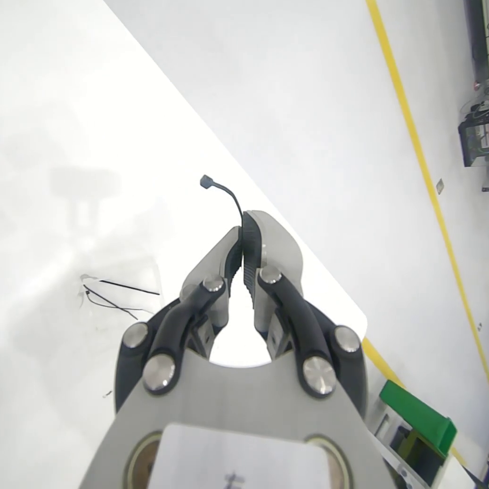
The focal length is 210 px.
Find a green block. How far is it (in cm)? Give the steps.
Position in the image: (437, 429)
Edge pixels: (410, 425), (428, 406)
Size in pixels = sqrt((428 - 410)^2 + (425 - 406)^2) = 26 px
True size ≈ 21.4 cm
Distance = focal length * true size / size in pixels = 210 * 21.4 / 26 = 172.8 cm
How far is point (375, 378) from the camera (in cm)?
185.3
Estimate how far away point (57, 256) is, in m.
0.256
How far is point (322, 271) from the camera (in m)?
0.477
